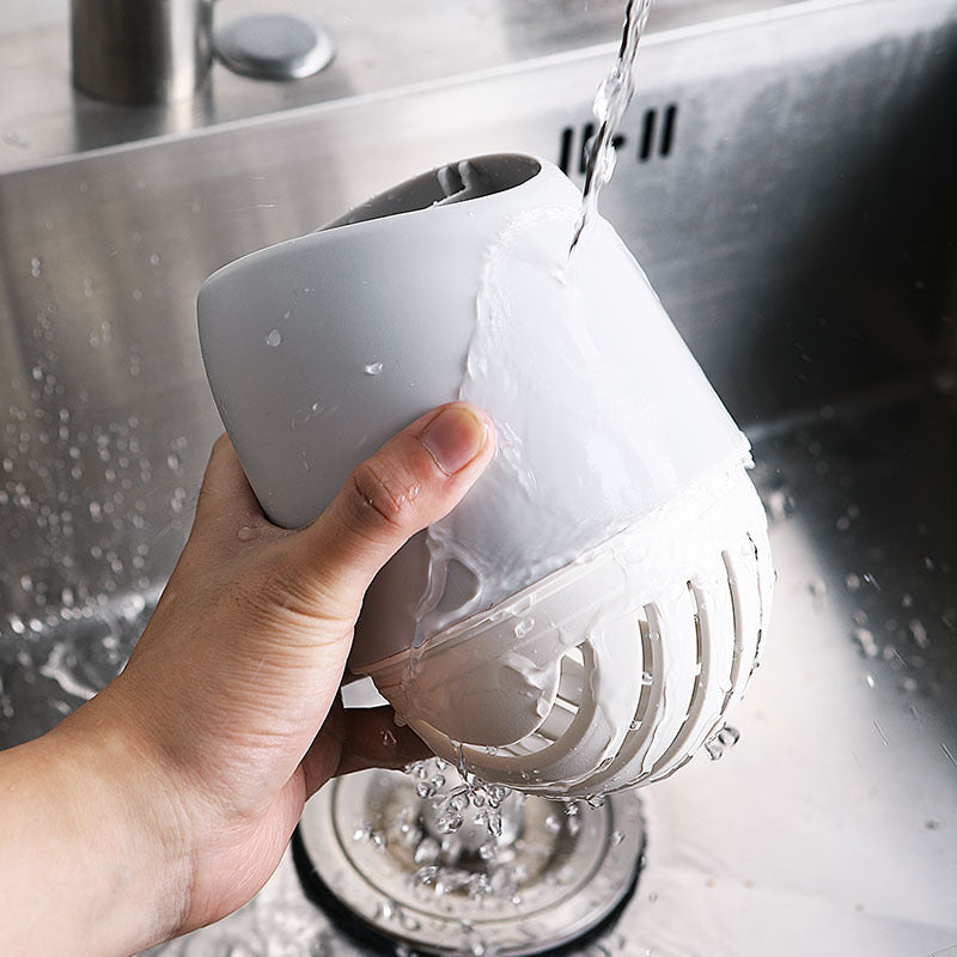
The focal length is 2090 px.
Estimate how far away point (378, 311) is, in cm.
48.2
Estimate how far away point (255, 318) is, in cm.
49.5
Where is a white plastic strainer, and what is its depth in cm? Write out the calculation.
Pixel: (567, 491)
Edges: (352, 213), (687, 759)
Span in the image = √((687 - 352)² + (759 - 213)²) = 641 px
Physical span ≈ 15.0 cm
Depth = focal length · physical span / span in the image = 2090 · 15.0 / 641 = 48.9 cm
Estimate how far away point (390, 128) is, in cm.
71.4
